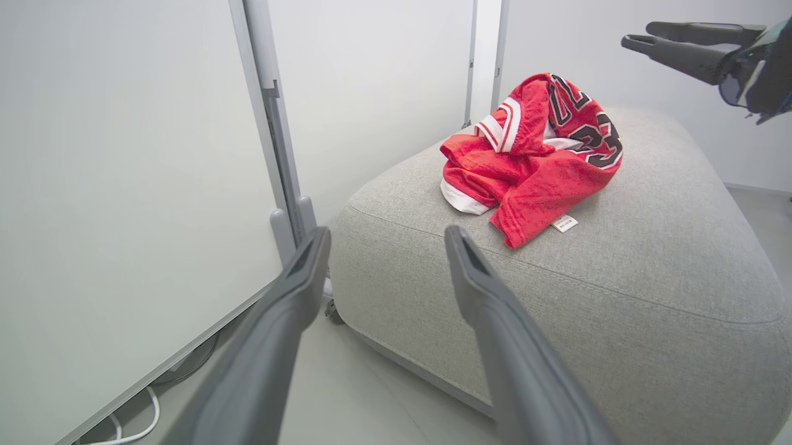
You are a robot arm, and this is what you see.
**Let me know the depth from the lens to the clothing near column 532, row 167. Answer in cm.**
The clothing near column 532, row 167 sits about 36.1 cm away.

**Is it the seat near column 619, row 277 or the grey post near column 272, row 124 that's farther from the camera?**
Probably the grey post.

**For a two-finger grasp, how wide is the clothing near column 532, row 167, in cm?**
About 21.3 cm across.

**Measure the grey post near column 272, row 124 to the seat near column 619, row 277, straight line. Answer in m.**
~0.627 m

